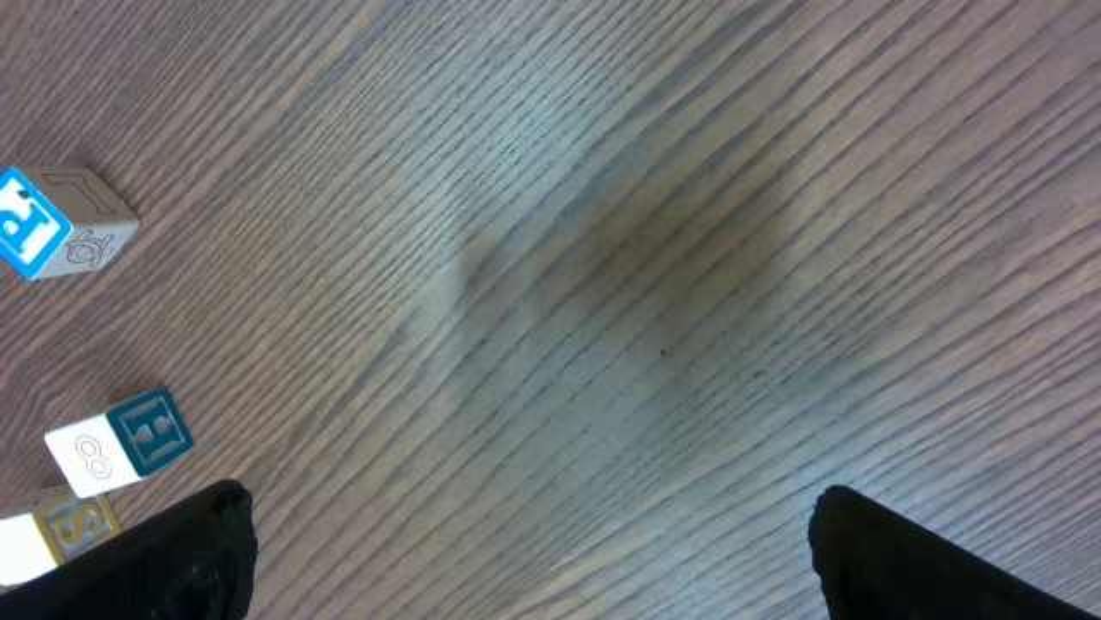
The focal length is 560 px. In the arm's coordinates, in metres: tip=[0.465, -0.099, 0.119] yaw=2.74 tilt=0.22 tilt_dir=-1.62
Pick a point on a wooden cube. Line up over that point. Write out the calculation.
Wooden cube: pixel (59, 524)
Going straight down, the gripper lands at: (573, 327)
Error right in the picture: about -0.221 m
Error up in the picture: about -0.091 m
Picture right, in the arm's axes = (cos(yaw), sin(yaw)) = (cos(2.74), sin(2.74)) = (-0.920, 0.391)
Picture up, in the arm's axes = (-sin(yaw), cos(yaw)) = (-0.391, -0.920)
Move = error right * picture right + error up * picture up = -0.221 * (-0.920, 0.391) + (-0.091) * (-0.391, -0.920) = (0.239, -0.003) m
New position = tip + move = (0.465, -0.099) + (0.239, -0.003) = (0.704, -0.102) m
Length of the move = sqrt(0.239^2 + (-0.003)^2) = 0.239 m
Already lined up (within 0.02 m)? 0.239 >= 0.02, so no
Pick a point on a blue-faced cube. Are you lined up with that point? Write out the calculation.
Blue-faced cube: pixel (66, 221)
Going straight down, the gripper lands at: (573, 327)
Error right in the picture: about -0.186 m
Error up in the picture: about 0.041 m
Picture right, in the arm's axes = (cos(yaw), sin(yaw)) = (cos(2.74), sin(2.74)) = (-0.920, 0.391)
Picture up, in the arm's axes = (-sin(yaw), cos(yaw)) = (-0.391, -0.920)
Move = error right * picture right + error up * picture up = -0.186 * (-0.920, 0.391) + 0.041 * (-0.391, -0.920) = (0.155, -0.110) m
New position = tip + move = (0.465, -0.099) + (0.155, -0.110) = (0.620, -0.209) m
Length of the move = sqrt(0.155^2 + (-0.110)^2) = 0.190 m
Lined up (within 0.02 m)? 0.190 >= 0.02, so no
